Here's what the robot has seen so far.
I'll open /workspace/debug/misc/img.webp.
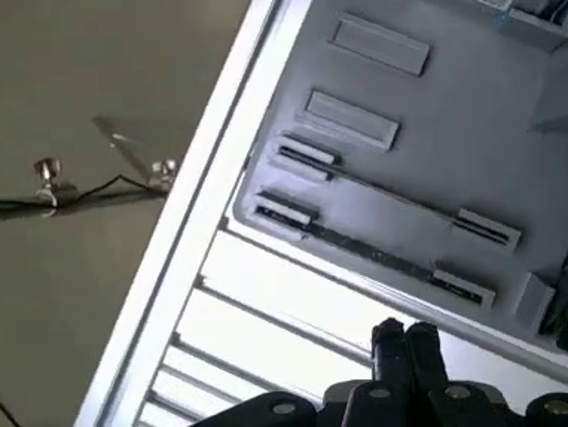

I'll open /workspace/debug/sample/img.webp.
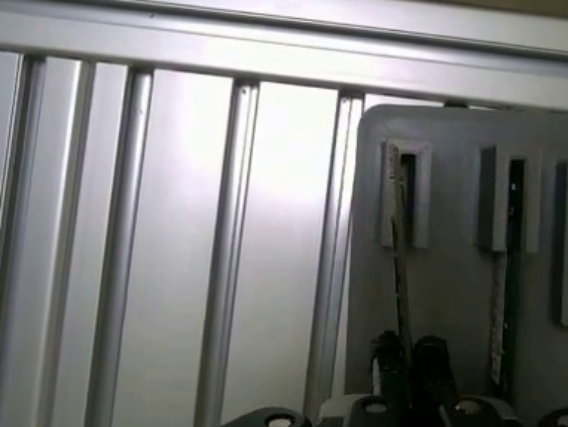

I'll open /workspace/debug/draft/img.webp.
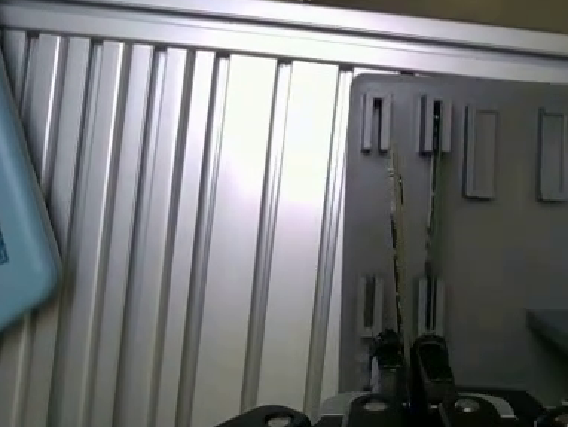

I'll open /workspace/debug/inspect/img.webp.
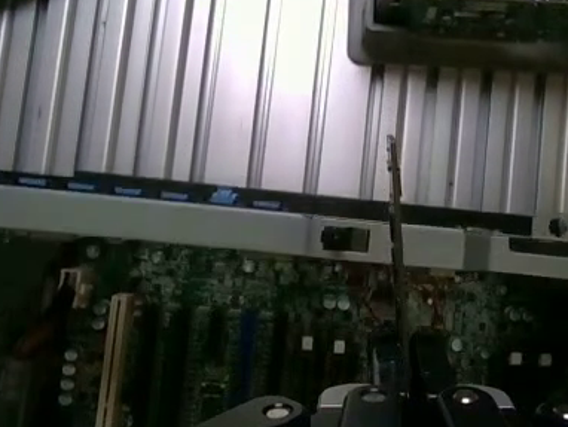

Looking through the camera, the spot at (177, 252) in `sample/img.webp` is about 8.8 in away.
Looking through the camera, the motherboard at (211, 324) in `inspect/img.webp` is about 15.4 in away.
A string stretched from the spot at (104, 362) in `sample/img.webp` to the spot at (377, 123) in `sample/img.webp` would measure 5.2 in.
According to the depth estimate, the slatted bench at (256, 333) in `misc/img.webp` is 14.5 in from the camera.
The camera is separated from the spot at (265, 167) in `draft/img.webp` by 14.7 in.
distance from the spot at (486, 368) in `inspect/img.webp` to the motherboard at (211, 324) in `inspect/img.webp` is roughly 7.2 in
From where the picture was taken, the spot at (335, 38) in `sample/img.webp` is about 8.6 in away.
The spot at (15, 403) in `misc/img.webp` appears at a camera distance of 55.9 in.
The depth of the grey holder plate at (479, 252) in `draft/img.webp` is 13.8 in.
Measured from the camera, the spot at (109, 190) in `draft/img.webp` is 15.0 in away.
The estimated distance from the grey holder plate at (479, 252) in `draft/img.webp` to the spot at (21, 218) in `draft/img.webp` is 10.5 in.
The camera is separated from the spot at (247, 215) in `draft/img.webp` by 14.7 in.
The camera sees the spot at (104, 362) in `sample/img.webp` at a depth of 9.0 in.
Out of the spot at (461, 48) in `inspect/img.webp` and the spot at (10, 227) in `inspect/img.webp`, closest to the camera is the spot at (10, 227) in `inspect/img.webp`.
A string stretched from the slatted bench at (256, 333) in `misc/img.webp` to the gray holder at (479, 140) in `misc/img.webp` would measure 7.0 in.
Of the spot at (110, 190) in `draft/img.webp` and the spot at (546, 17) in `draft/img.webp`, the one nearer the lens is the spot at (110, 190) in `draft/img.webp`.
